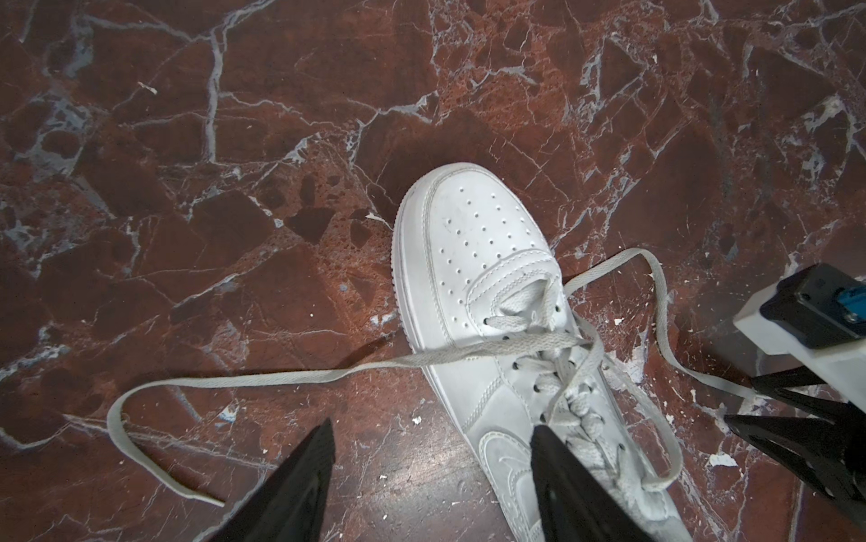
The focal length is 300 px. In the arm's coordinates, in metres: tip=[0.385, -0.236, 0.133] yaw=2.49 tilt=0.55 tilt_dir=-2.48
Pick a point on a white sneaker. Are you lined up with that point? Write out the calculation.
White sneaker: at (476, 269)
Going straight down, the gripper lands at: (404, 366)
Error right in the picture ~ 0.036 m
Error up in the picture ~ 0.055 m
Picture right, in the arm's axes = (cos(yaw), sin(yaw)) = (cos(2.49), sin(2.49)) = (-0.795, 0.606)
Picture up, in the arm's axes = (-sin(yaw), cos(yaw)) = (-0.606, -0.795)
Move = error right * picture right + error up * picture up = 0.036 * (-0.795, 0.606) + 0.055 * (-0.606, -0.795) = (-0.062, -0.022) m
New position = tip + move = (0.385, -0.236) + (-0.062, -0.022) = (0.323, -0.258) m
Distance to move = sqrt((-0.062)**2 + (-0.022)**2) = 0.066 m
Lined up (within 0.02 m)? 0.066 >= 0.02, so no
